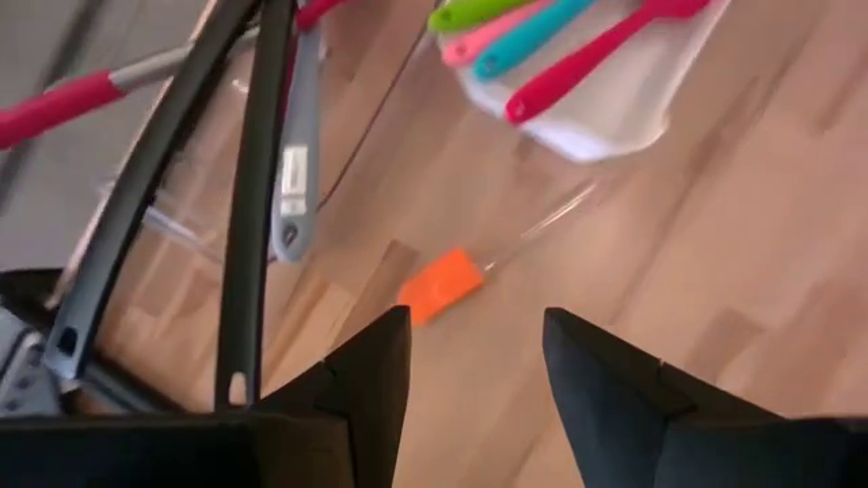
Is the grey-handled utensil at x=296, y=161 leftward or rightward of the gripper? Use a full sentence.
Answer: To grasp the grey-handled utensil at x=296, y=161, the jaws have to slide left.
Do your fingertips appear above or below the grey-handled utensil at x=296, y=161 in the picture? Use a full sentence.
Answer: The fingertips appear below the grey-handled utensil at x=296, y=161 in the picture.
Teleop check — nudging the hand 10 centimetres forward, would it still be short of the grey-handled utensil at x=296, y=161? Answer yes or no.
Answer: Yes
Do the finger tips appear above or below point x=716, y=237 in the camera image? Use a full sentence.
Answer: In the camera image, the finger tips are below point x=716, y=237.
